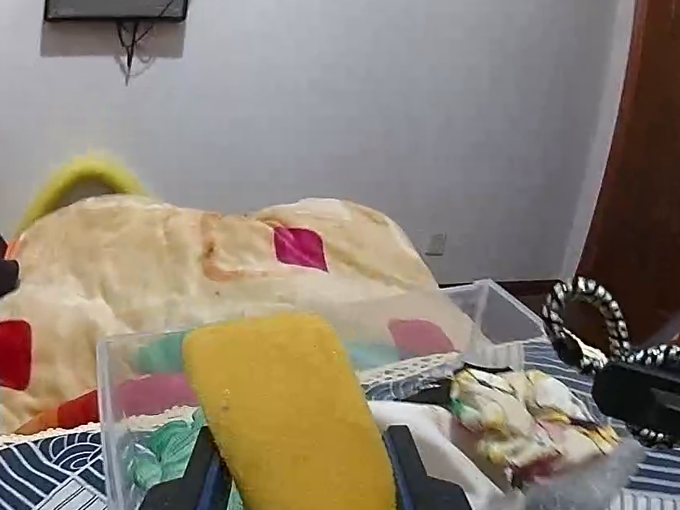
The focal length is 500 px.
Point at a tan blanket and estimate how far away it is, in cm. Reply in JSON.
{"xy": [111, 265], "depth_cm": 65.7}
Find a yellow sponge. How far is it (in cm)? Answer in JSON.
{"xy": [291, 422], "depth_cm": 10.4}
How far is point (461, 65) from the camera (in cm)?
160.8
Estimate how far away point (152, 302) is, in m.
0.636
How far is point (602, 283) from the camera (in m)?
2.133
